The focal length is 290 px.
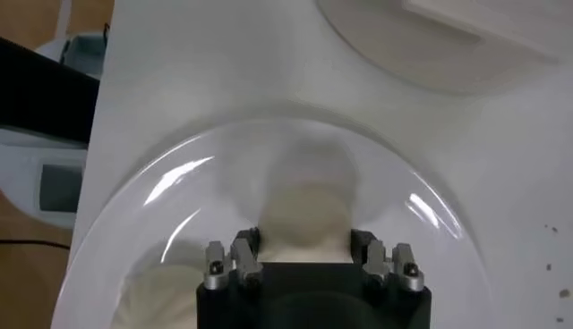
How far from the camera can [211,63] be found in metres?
0.272

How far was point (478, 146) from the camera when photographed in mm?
256

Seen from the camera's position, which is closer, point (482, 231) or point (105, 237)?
point (105, 237)

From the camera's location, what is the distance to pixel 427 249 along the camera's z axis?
0.751 ft

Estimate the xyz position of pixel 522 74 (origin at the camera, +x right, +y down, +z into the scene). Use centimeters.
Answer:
(21.4, -8.4, 26.7)

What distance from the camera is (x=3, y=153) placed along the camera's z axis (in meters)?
0.785

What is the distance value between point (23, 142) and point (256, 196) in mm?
875

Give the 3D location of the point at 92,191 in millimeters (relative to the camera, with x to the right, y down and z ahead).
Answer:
(-171, 22, 252)

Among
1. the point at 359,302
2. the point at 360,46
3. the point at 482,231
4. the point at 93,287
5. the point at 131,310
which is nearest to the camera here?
the point at 359,302

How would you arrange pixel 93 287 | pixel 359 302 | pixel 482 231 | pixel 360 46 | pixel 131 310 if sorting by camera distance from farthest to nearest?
pixel 360 46 → pixel 482 231 → pixel 93 287 → pixel 131 310 → pixel 359 302

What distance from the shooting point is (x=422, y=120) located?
0.856ft

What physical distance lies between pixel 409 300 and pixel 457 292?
0.383ft

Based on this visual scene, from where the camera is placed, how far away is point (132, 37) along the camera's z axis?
0.277m

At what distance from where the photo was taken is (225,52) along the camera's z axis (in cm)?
27.4

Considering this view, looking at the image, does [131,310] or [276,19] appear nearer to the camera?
[131,310]

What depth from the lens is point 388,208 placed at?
0.767 feet

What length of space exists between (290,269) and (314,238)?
0.180 feet

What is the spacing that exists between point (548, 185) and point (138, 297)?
1.102 ft

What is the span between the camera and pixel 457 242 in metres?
0.224

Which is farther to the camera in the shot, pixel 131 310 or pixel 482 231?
pixel 482 231

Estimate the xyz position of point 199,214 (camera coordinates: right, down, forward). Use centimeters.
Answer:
(-7.4, 3.9, 23.8)

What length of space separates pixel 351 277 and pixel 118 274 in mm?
182

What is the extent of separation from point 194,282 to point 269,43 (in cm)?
21.4
